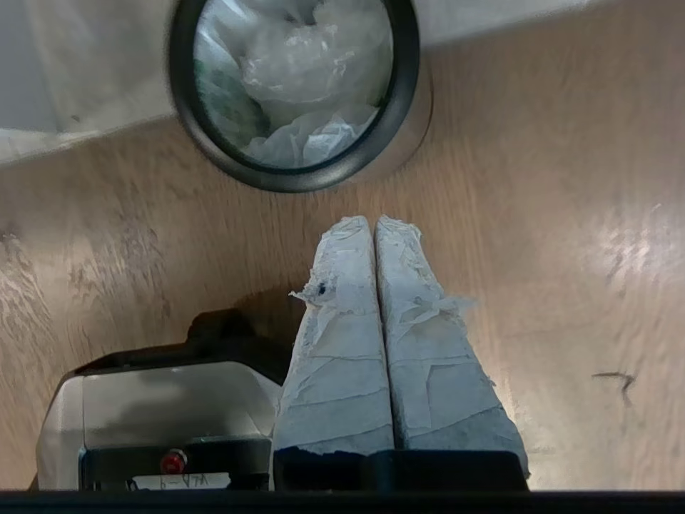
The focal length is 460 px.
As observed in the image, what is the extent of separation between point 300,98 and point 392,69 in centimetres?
9.3

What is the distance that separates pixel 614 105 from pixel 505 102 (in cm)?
14.1

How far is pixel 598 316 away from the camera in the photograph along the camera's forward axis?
0.670 m

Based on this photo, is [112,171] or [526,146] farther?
[112,171]

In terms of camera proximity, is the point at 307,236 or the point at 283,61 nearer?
the point at 283,61

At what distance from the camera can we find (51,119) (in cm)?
73.5

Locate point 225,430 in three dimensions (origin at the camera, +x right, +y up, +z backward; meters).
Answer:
(-0.134, -0.199, -0.523)

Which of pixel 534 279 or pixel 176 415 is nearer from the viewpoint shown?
pixel 176 415

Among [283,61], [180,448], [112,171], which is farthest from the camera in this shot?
[112,171]

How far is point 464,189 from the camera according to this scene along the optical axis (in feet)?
2.202

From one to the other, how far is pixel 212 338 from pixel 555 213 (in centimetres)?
51.5

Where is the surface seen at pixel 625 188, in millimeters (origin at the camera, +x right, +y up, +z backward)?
(388, 94, -639)

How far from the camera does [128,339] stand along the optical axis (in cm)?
81.9

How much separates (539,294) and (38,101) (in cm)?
83.1

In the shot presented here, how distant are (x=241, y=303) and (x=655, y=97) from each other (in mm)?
666

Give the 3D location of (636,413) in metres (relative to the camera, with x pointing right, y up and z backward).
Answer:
(0.432, -0.230, -0.679)

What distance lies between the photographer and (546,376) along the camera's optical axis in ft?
2.281

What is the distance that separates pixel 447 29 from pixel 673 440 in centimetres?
67.0

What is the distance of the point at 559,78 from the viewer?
627mm

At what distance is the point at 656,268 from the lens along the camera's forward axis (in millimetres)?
647

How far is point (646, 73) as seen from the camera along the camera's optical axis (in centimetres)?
60.8

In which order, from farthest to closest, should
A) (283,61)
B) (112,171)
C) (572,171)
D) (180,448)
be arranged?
(112,171)
(572,171)
(180,448)
(283,61)

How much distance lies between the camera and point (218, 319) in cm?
70.9
